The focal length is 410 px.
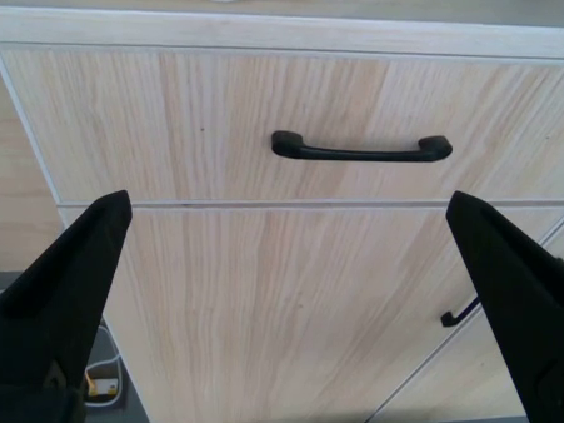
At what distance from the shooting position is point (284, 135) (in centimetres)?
28.3

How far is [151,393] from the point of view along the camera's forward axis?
63.6 centimetres

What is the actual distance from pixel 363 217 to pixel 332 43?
0.172 m

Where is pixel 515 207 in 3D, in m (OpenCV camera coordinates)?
(0.222, -0.004, 0.398)

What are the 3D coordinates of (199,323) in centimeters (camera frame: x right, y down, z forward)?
(-10.0, 13.4, 48.2)

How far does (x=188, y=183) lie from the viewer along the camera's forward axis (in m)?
0.325

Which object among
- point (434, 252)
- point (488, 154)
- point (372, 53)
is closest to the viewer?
point (372, 53)

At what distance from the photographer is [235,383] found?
24.91 inches

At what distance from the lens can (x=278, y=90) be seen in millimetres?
265

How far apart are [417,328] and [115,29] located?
493 millimetres

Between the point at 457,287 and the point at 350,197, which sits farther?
the point at 457,287

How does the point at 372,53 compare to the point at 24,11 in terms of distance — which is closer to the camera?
the point at 24,11

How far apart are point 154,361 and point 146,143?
0.368m

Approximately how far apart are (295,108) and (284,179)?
0.231 feet

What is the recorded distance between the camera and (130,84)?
24.8 cm

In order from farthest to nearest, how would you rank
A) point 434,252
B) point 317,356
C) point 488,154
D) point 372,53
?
point 317,356, point 434,252, point 488,154, point 372,53

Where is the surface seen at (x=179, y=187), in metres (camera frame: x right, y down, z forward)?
(-0.083, -0.020, 0.326)

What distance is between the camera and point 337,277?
17.16 inches

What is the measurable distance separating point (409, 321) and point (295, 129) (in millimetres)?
343

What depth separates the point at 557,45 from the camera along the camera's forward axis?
0.265 metres

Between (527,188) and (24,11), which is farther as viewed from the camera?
(527,188)

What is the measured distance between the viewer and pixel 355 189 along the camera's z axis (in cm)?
35.1

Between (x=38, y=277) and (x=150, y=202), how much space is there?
26.1 centimetres
